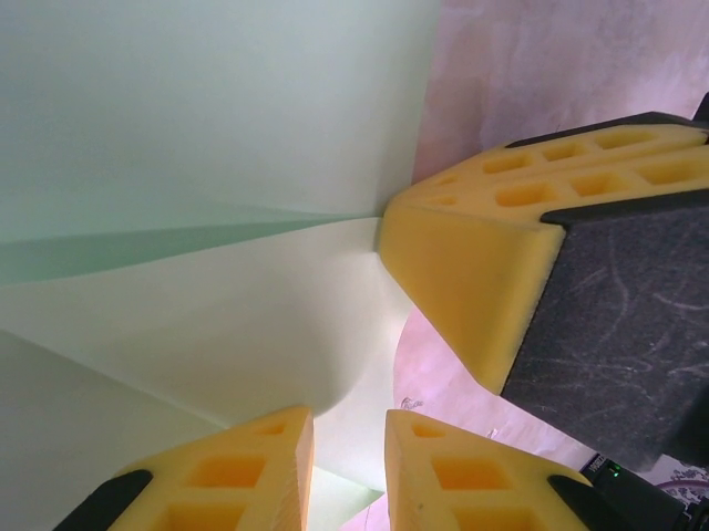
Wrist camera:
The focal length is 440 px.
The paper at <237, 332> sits 3 cm from the gripper's fingertips.
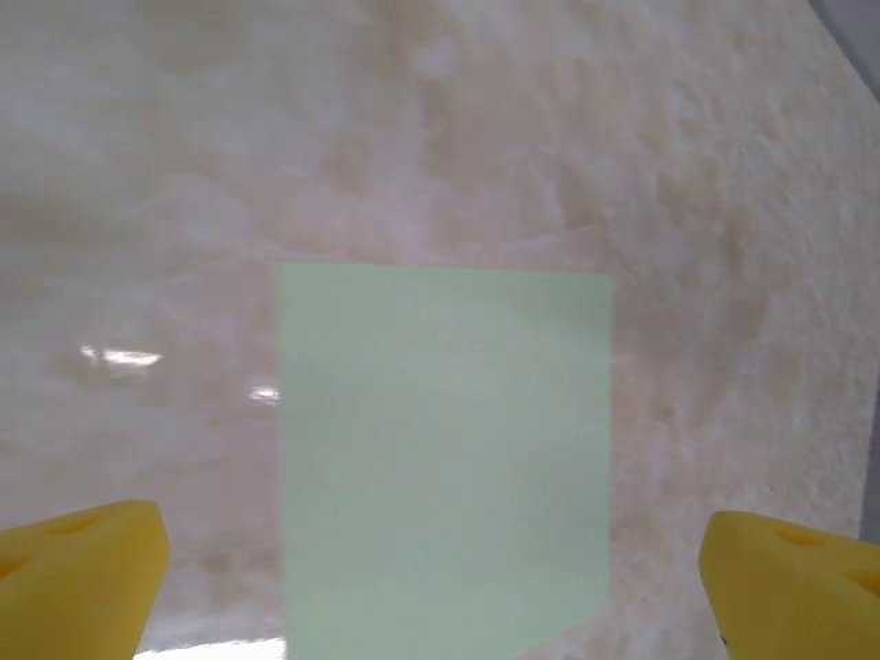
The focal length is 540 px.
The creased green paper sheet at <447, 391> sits 14 cm from the gripper's fingertips.
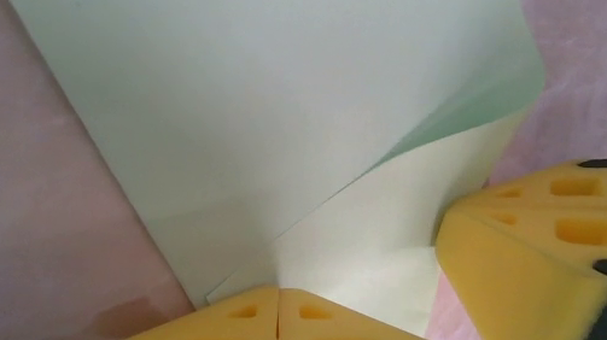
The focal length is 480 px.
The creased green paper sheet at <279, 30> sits 5 cm from the gripper's fingertips.
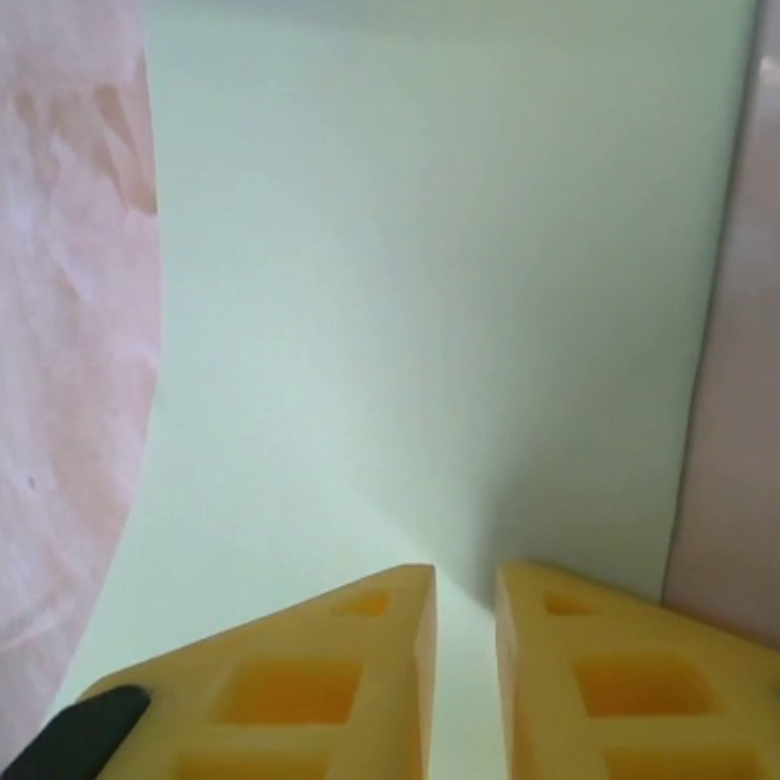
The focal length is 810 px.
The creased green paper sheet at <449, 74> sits 6 cm from the gripper's fingertips.
